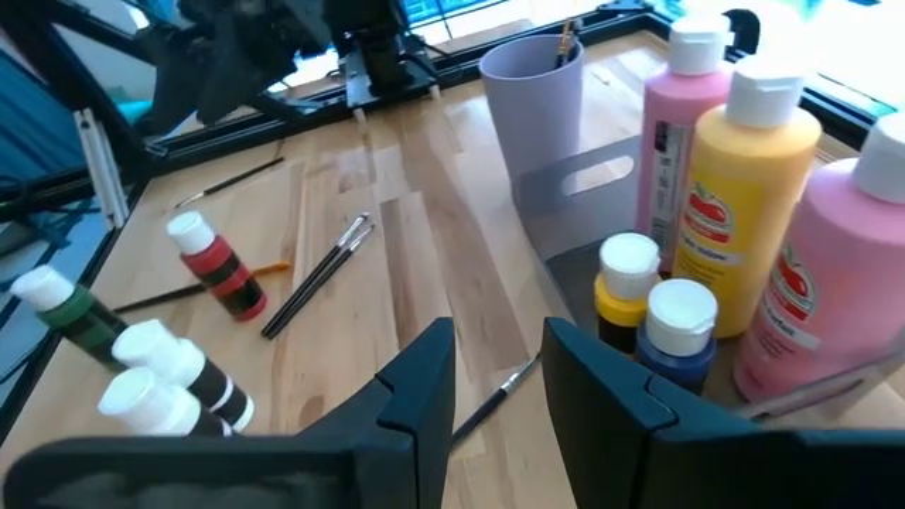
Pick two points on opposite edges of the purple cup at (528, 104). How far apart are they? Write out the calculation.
Actual size ≈ 7.0 cm
Edge pixels: (493, 115), (581, 90)
Size in pixels = √((581 - 493)² + (115 - 90)²) = 91 px
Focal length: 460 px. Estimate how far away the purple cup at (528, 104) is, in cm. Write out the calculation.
Depth = focal length × actual size / size in pixels = 460 × 7.0 / 91 = 35.4 cm
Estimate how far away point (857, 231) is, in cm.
15.7
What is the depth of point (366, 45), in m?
0.590
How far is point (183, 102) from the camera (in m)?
0.366
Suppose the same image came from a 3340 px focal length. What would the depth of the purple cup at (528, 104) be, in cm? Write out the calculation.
Depth = focal length × actual size / size in pixels = 3340 × 7.0 / 91 = 256.9 cm
